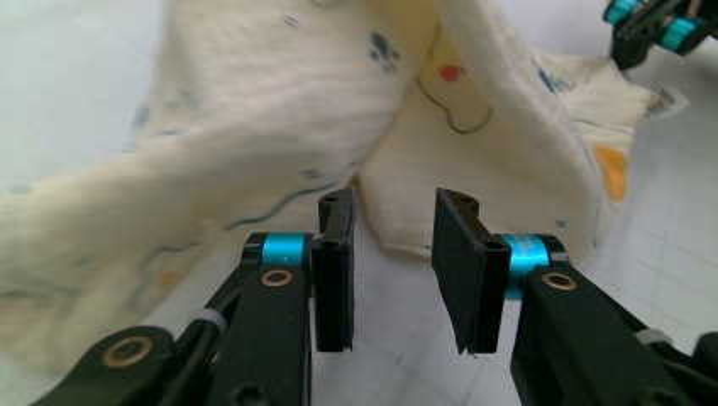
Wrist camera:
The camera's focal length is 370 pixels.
> From where this photo was taken, how far away is the spot at (288,303)? Round it.
0.06 metres
> Depth estimate for the spot at (285,307), please. Round it.
0.06 metres
> Please tell me the depth of the spot at (612,71) as seen from the camera. Round it.
0.21 metres
> Compare the spot at (441,213) with the spot at (698,251): which one is closer to the camera?
the spot at (441,213)
